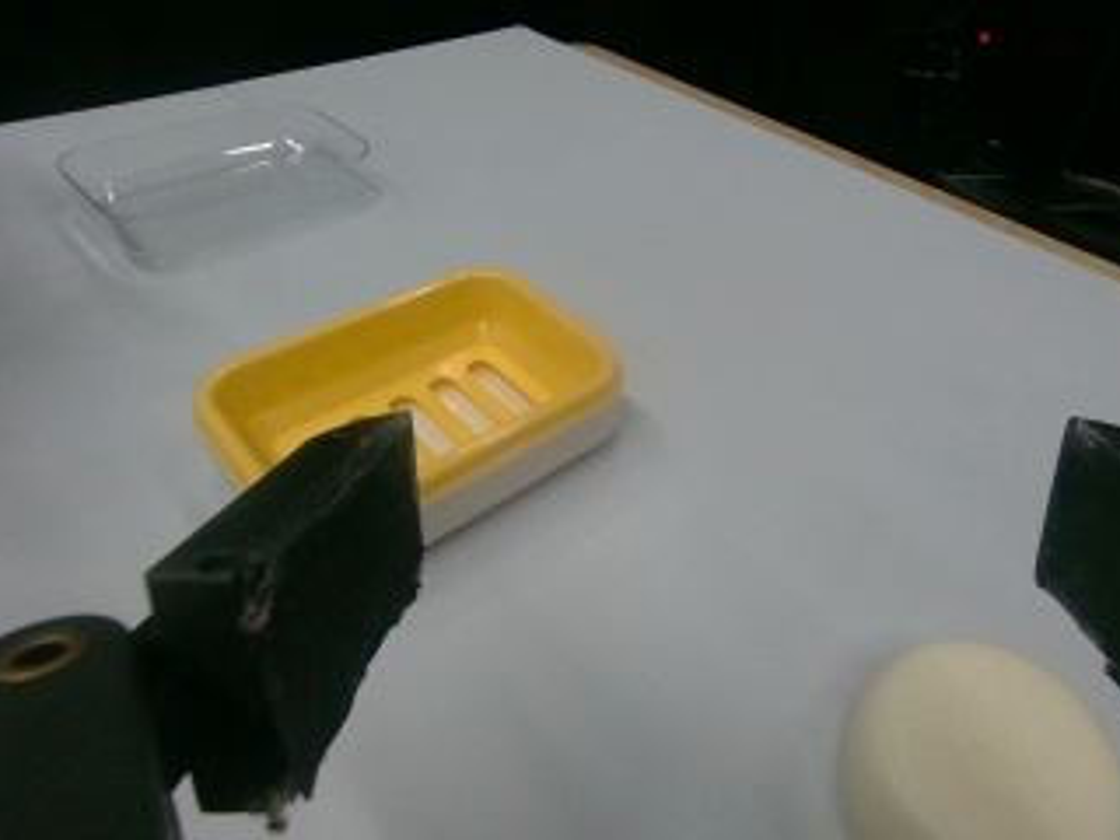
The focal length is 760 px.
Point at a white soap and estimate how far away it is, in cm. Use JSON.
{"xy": [978, 757], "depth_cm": 17.9}
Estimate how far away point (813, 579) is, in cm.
26.0
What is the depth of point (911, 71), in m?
1.778
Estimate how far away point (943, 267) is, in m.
0.422
